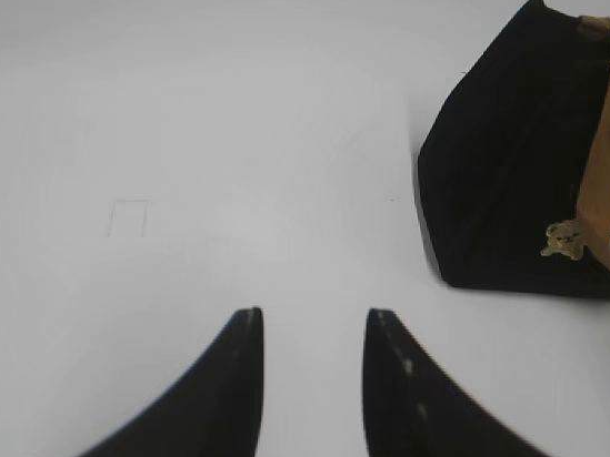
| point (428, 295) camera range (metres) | 0.43 |
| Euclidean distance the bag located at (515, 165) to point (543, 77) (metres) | 0.06 |
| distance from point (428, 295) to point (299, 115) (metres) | 0.24 |
